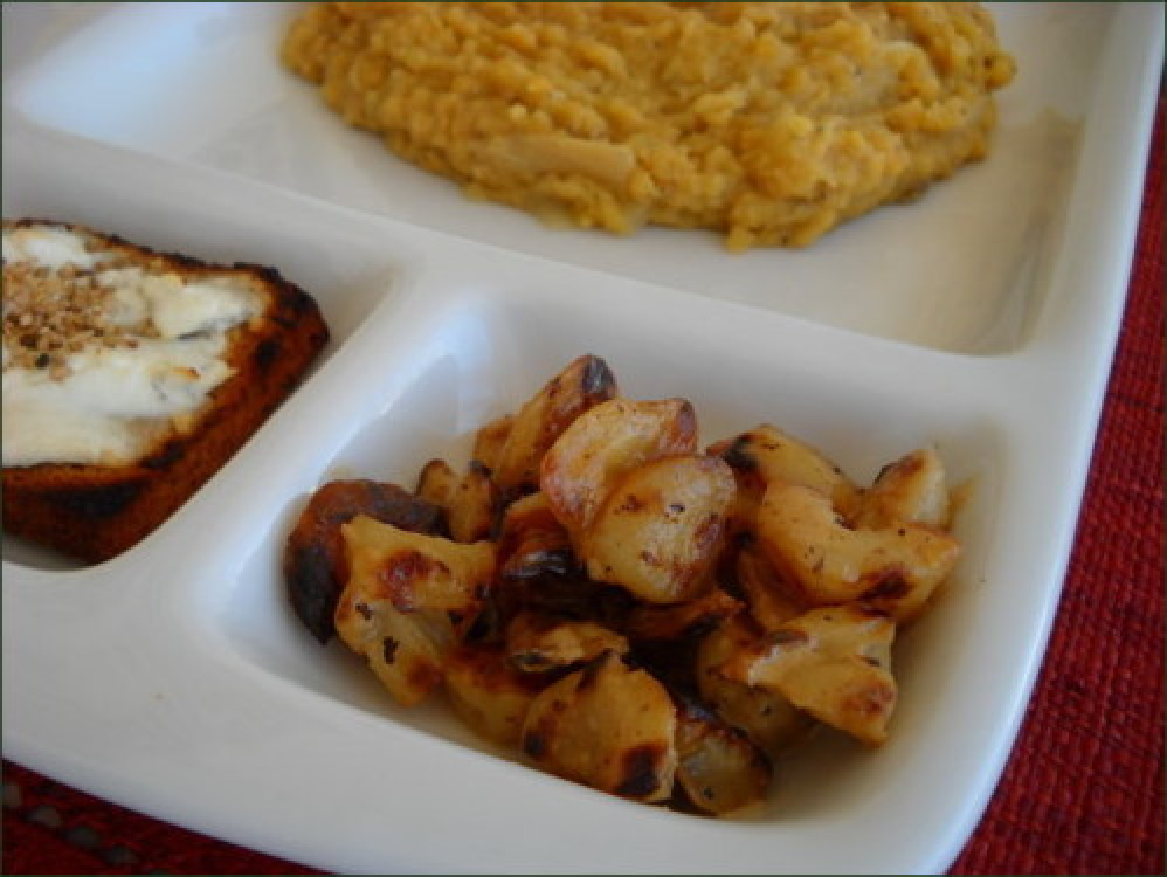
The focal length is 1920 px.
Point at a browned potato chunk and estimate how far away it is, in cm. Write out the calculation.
Position in the image: (852, 553)
Edge pixels: (758, 525), (941, 581)
Apparent size = sqrt((941 - 758)**2 + (581 - 525)**2) = 191 px
Real size ~ 2.8 cm
Distance from the camera = focal length * real size / apparent size = 1920 * 2.8 / 191 = 28.1 cm
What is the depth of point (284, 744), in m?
0.261
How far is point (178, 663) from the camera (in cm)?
27.4
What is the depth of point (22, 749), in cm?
26.2
